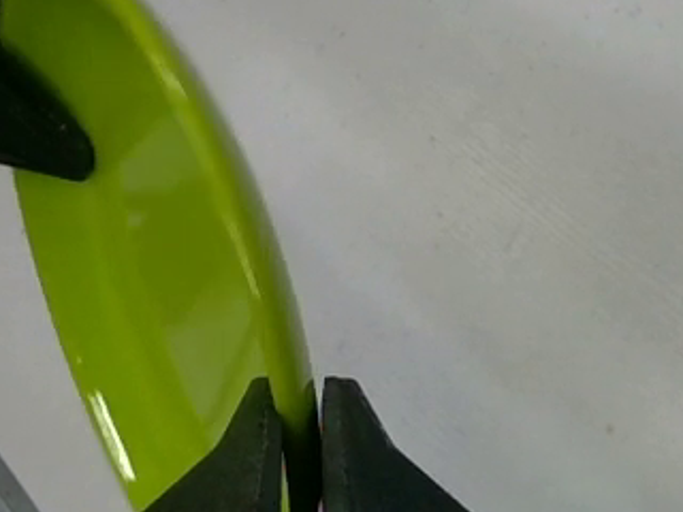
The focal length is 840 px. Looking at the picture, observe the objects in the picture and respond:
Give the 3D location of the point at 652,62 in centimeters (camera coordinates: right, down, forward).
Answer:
(15.3, -9.5, 42.1)

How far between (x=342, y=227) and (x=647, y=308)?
6.50 inches

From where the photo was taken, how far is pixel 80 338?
0.235m

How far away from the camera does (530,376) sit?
1.347ft

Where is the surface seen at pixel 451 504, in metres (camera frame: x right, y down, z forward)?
(0.011, 0.026, 0.088)

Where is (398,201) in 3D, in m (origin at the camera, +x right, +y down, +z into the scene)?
(0.030, -0.029, 0.459)

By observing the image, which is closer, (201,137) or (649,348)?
(201,137)

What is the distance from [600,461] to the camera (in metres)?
0.390

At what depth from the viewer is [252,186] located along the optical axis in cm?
13.0

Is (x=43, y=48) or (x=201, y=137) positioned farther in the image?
(x=43, y=48)

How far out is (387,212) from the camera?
18.13 inches

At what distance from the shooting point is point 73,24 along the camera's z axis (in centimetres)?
18.0

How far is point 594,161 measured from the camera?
0.422 meters

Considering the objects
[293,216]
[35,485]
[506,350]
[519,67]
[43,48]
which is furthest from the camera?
[35,485]

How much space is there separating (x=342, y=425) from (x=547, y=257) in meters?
0.324

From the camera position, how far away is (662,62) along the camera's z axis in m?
0.419

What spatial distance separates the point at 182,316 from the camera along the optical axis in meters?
0.208

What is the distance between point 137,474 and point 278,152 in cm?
30.0

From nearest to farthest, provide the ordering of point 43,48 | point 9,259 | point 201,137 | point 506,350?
point 201,137 → point 43,48 → point 506,350 → point 9,259

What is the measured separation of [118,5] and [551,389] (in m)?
0.317

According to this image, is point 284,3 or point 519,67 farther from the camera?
point 284,3

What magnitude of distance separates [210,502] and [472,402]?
1.129 ft

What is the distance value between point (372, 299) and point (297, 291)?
4.6 cm
